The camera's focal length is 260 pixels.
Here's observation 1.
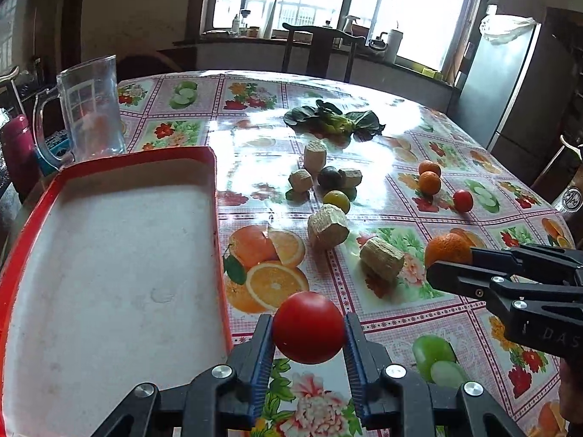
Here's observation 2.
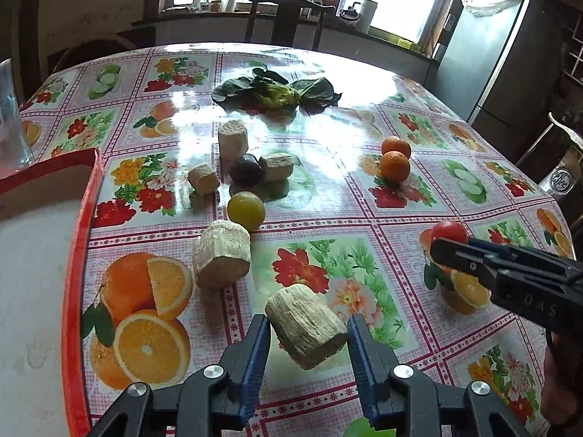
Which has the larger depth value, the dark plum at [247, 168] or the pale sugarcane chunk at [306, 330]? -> I'd go with the dark plum.
